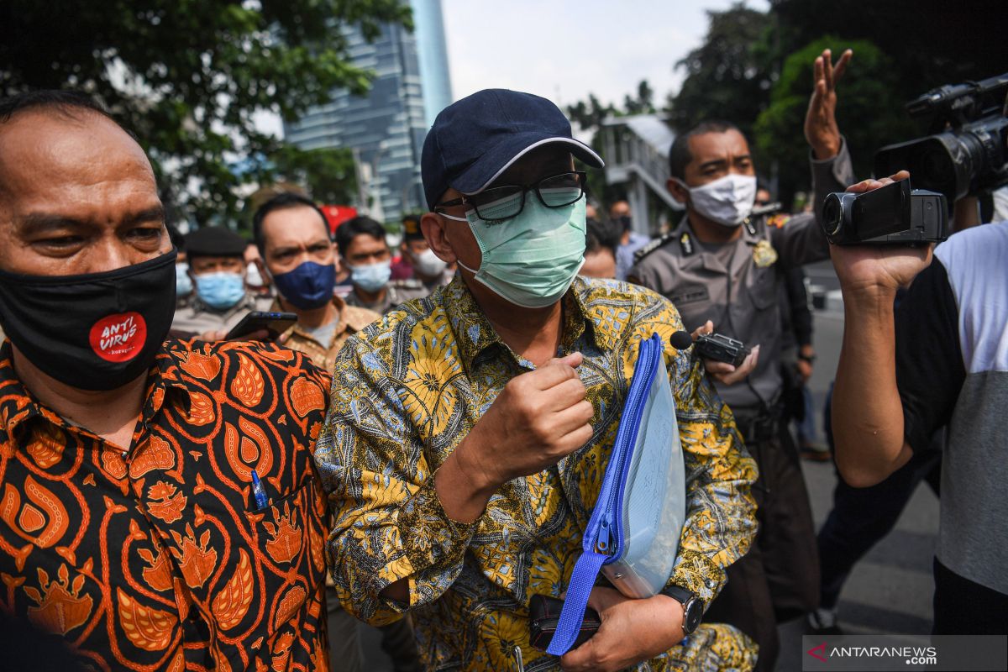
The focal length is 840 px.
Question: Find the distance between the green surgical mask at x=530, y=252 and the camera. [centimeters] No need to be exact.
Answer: Roughly 94 centimeters.

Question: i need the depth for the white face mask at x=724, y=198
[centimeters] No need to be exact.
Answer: The depth is 165 centimeters.

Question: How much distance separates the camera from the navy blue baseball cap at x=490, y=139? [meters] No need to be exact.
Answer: The depth is 0.90 meters.

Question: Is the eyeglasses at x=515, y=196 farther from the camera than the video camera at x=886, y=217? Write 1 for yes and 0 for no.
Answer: 1

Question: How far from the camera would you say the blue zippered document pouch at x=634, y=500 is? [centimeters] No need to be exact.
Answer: That's 82 centimeters.

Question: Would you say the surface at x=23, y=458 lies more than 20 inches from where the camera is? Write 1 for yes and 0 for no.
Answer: 1

